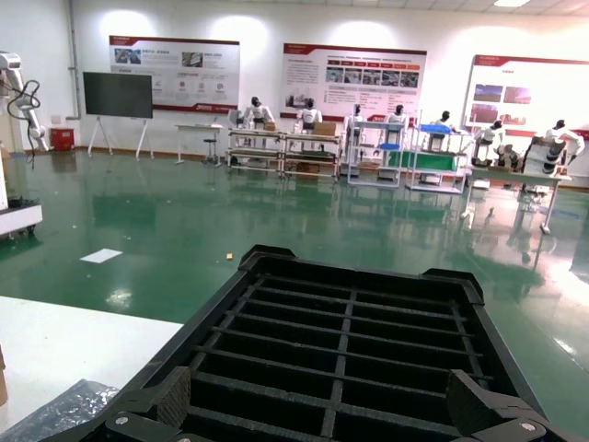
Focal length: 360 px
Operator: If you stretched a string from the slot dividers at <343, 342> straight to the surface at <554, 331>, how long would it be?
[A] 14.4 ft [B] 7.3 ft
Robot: B
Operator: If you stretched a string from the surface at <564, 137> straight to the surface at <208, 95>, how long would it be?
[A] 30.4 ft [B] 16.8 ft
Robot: B
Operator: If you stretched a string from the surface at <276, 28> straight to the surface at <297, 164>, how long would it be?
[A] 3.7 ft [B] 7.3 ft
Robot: B
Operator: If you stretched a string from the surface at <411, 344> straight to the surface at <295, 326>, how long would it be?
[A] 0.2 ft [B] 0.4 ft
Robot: B
